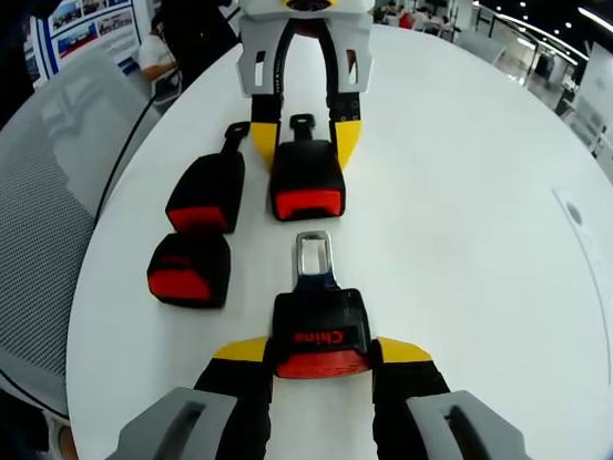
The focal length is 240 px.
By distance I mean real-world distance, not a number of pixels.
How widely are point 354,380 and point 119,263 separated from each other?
20.9 centimetres

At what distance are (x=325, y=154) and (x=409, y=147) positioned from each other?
11.3 cm

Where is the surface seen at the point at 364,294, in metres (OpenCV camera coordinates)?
(0.037, 0.042, 0.145)

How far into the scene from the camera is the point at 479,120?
11.01 inches

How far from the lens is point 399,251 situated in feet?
0.53

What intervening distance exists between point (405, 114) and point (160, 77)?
78.46 inches

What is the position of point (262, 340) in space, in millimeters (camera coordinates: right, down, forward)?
(-21, 52, 100)

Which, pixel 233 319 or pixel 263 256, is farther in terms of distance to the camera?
pixel 263 256

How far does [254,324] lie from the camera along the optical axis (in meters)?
0.14

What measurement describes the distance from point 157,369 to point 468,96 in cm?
59.9

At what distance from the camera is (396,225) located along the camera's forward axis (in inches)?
6.80

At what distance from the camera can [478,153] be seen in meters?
0.23

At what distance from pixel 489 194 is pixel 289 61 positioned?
1.477 ft

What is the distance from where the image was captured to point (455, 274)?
0.485 feet

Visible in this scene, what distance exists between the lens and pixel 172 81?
1.37 m

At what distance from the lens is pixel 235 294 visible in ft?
0.48

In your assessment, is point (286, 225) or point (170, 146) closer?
point (286, 225)

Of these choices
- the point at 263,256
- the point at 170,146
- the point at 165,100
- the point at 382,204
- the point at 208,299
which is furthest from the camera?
the point at 165,100

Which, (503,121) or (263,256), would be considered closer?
(263,256)

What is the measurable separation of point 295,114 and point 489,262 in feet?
0.87

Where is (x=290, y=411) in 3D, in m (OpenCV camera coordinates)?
(-0.010, 0.105, 0.106)

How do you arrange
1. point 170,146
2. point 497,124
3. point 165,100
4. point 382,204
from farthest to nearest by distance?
point 165,100 → point 497,124 → point 170,146 → point 382,204

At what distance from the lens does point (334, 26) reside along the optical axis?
12.7 cm
